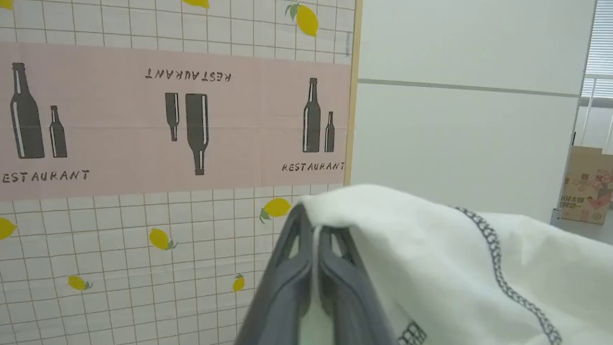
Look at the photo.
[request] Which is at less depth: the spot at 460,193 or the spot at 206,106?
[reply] The spot at 206,106 is closest.
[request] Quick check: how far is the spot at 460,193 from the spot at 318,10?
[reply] They're about 0.885 m apart.
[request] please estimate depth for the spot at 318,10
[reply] 0.801 m or so.
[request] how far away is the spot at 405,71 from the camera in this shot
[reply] Its depth is about 1.130 m.
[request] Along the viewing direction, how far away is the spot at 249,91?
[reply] About 0.783 m.
